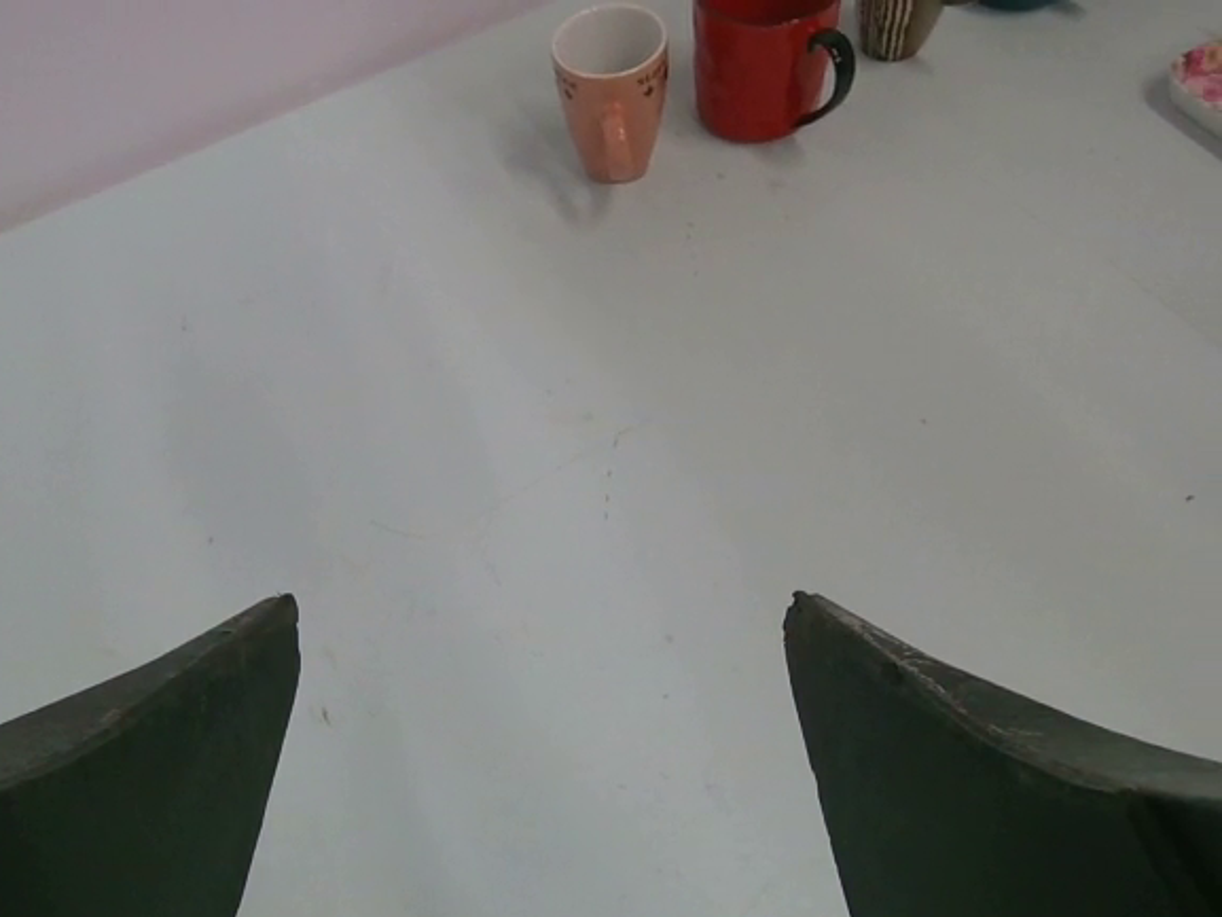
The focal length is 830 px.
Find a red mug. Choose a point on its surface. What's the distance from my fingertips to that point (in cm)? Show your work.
Where the fingertips would meet: pixel (541, 613), depth ≈ 14.9 cm
Red mug: pixel (763, 51), depth ≈ 48.9 cm
Forward = object depth - fingertip depth = 48.9 - 14.9 = 34.0 cm
Right of the fingertips ≈ 12.8 cm
Down from the fingertips ≈ -29.4 cm
Total distance = sqrt(forward^2 + right^2 + down^2) = sqrt(34.0^2 + 12.8^2 + (-29.4)^2) = 46.7 cm
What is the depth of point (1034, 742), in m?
0.080
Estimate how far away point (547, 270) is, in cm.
52.2
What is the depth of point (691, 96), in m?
0.579
